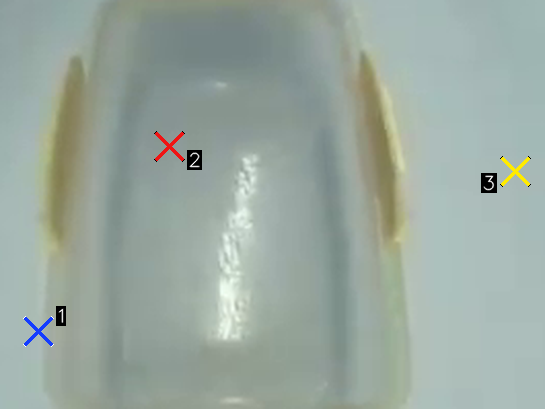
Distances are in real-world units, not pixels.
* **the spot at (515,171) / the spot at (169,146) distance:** 196 millimetres
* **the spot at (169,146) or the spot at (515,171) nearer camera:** the spot at (169,146)
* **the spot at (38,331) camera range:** 178 millimetres
